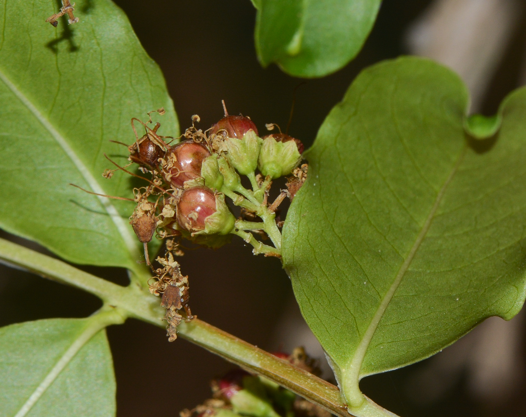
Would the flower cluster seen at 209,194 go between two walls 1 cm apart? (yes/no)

no

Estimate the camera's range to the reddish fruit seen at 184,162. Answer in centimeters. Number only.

9.8

